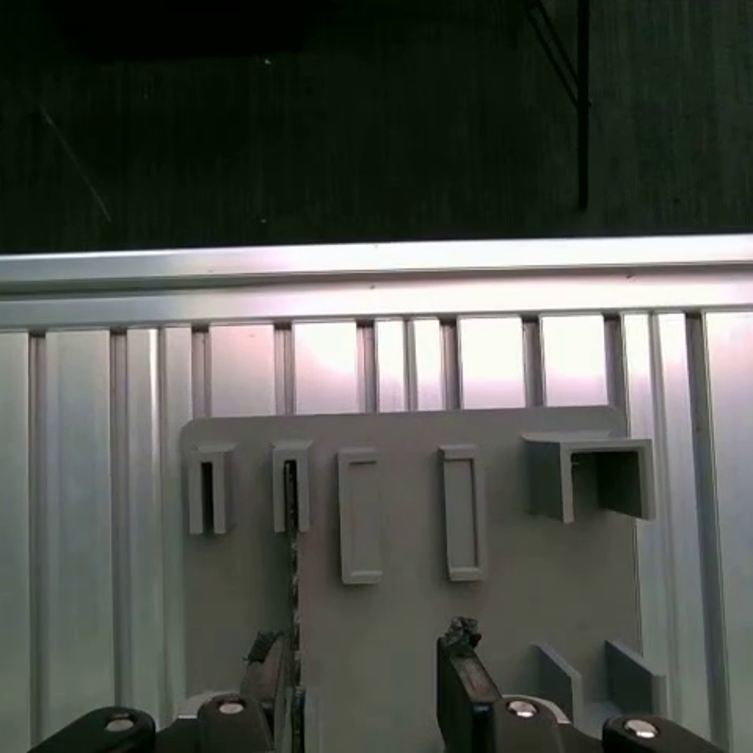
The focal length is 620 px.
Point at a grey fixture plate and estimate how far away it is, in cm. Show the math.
Pixel: (546, 581)
Edges: (187, 590), (636, 575)
Size in pixels = sqrt((636 - 187)^2 + (590 - 575)^2) = 449 px
Actual size ≈ 20.7 cm
Distance = focal length * actual size / size in pixels = 620 * 20.7 / 449 = 28.6 cm
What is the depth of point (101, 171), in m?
1.068
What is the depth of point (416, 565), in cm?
28.5
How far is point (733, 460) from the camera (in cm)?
29.6
